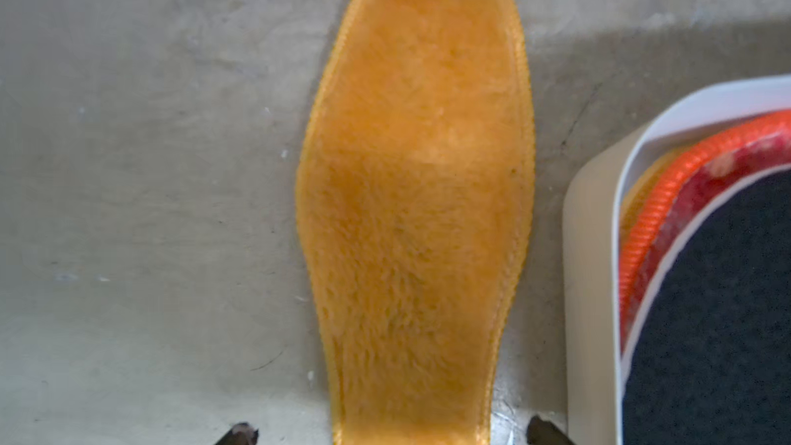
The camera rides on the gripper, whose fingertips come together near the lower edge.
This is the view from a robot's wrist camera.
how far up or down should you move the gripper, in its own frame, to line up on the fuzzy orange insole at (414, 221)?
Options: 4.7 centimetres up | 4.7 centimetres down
4.7 centimetres up
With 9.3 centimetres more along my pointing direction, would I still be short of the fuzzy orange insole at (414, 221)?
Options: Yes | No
No
